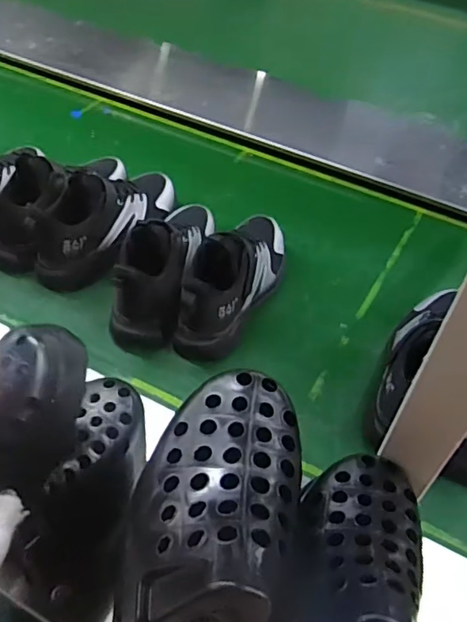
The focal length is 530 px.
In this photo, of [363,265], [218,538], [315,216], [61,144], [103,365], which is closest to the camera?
[218,538]

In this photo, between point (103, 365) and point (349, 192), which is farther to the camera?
point (349, 192)

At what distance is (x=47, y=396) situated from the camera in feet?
1.160

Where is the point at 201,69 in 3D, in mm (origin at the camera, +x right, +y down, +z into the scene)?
(-74, -566, 1311)

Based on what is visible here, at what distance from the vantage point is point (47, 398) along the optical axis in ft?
1.161

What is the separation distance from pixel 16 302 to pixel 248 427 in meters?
0.549

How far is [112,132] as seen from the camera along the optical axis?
1070mm

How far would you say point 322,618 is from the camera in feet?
0.884

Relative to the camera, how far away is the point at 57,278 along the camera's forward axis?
75.3 cm

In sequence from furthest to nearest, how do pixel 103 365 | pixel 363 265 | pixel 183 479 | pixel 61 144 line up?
pixel 61 144, pixel 363 265, pixel 103 365, pixel 183 479

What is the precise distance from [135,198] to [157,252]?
0.168m

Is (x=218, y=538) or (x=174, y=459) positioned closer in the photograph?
(x=218, y=538)

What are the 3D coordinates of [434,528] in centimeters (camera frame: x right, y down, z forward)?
(21.3, 23.0, 54.0)

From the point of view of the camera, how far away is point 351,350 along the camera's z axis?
69.3 centimetres

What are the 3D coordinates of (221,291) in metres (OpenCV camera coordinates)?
(-0.015, -0.023, 0.658)

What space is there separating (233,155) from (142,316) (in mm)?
487

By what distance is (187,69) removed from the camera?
1.292 m

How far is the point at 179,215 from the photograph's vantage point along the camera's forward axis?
0.831 meters

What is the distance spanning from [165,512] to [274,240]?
22.29 inches

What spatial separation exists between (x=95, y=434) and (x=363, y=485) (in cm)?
22.0

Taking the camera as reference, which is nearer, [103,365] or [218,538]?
[218,538]

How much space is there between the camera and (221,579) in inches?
9.10

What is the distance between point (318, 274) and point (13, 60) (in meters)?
0.913
